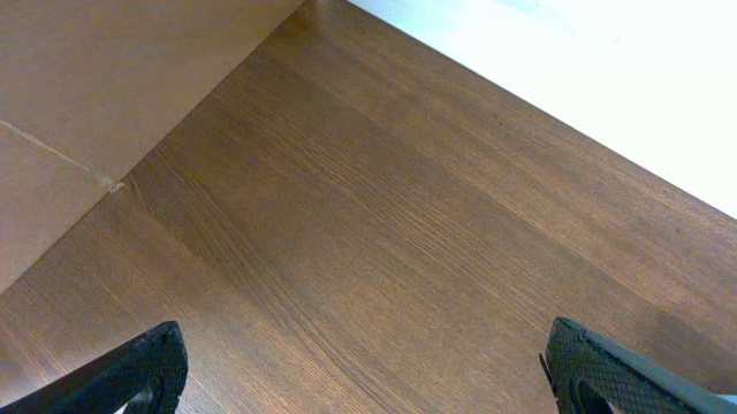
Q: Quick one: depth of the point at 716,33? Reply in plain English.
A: The range from the camera to the point at 716,33 is 0.316 m.
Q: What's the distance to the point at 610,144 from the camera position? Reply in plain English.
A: The point at 610,144 sits 0.474 m from the camera.
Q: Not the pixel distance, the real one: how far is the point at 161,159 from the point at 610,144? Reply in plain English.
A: Measured in 3D, the distance from the point at 161,159 to the point at 610,144 is 0.595 m.
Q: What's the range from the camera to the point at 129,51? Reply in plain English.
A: The image puts the point at 129,51 at a depth of 0.411 m.
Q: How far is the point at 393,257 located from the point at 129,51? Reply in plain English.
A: Taking depth into account, the point at 393,257 and the point at 129,51 are 0.378 m apart.
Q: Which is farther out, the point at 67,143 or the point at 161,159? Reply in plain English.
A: Between the point at 67,143 and the point at 161,159, the greater distance from the camera belongs to the point at 161,159.
